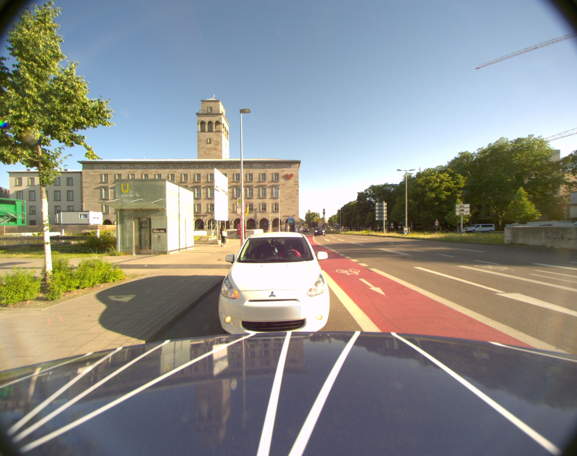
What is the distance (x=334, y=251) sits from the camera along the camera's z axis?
13537 millimetres

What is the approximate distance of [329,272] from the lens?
751 cm

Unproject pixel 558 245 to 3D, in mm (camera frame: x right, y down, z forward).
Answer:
(13320, 774, 10032)

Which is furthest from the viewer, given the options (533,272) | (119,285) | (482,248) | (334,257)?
(482,248)

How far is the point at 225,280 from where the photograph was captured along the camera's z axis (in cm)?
322

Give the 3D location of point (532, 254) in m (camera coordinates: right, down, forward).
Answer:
(11.69, 1.18, 9.76)

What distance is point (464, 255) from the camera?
402 inches

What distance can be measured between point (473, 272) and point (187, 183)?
200 ft

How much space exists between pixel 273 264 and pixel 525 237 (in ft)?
51.0

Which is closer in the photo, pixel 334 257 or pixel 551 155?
pixel 334 257

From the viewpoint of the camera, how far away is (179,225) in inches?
500

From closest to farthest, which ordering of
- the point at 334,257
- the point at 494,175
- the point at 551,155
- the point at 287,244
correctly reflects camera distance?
the point at 287,244, the point at 334,257, the point at 494,175, the point at 551,155

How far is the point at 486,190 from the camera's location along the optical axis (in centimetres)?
5686

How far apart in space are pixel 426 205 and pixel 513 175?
67.9 feet

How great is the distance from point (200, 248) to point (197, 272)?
9360 mm

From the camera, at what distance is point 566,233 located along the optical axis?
385 inches

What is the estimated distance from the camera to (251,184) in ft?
182

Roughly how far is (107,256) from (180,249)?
11.7 feet

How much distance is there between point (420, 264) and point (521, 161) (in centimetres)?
7499

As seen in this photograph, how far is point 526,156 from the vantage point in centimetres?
5263

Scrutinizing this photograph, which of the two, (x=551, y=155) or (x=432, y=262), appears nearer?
(x=432, y=262)

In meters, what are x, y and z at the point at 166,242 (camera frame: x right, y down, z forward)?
(-6.88, 0.69, 11.34)

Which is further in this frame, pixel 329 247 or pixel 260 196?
pixel 260 196
